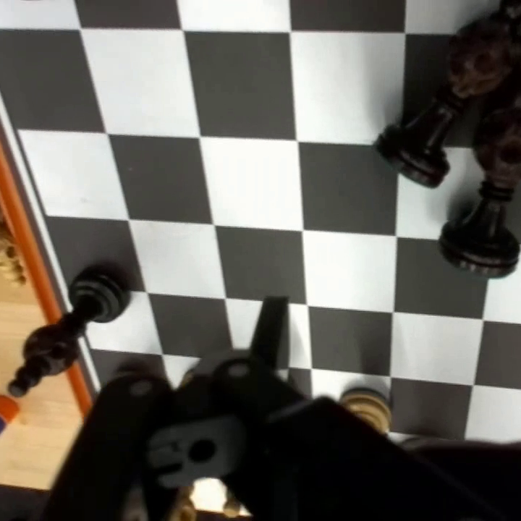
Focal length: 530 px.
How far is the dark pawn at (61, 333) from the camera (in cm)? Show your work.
Physical size ≈ 6.6 cm
Endpoints: (8, 387), (115, 279)
Apparent size = √((115 - 8)² + (387 - 279)²) = 152 px
Distance = focal length · physical size / apparent size = 530 · 6.6 / 152 = 23.0 cm
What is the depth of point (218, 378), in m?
0.111
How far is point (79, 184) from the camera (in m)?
0.232
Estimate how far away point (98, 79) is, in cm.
20.5
